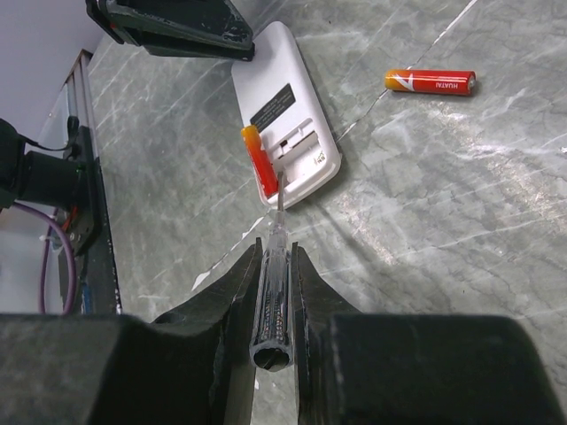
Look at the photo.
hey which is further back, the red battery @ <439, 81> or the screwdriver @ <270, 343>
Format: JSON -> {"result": "red battery"}
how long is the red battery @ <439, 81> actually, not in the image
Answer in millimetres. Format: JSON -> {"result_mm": 43}
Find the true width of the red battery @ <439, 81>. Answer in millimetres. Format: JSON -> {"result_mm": 10}
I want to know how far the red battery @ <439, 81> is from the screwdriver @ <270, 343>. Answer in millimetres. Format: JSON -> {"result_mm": 139}
